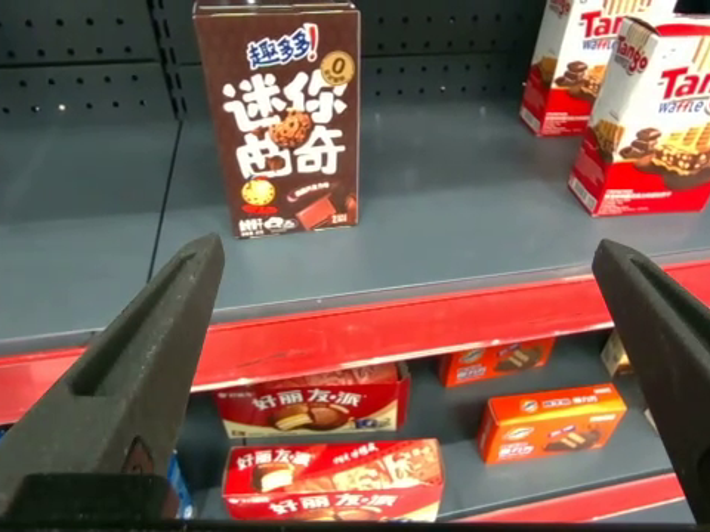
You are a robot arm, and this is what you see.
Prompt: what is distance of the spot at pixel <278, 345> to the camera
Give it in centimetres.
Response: I'd say 26.0 centimetres.

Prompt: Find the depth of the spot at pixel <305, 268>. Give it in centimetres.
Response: It's 28.3 centimetres away.

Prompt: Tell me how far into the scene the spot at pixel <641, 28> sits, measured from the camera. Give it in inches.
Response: Around 10.4 inches.

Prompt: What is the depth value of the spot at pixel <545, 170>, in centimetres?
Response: Looks like 36.1 centimetres.

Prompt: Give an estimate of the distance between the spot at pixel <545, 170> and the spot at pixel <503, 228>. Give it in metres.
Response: 0.089 metres

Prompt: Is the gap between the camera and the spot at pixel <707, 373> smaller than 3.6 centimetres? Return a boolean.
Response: false

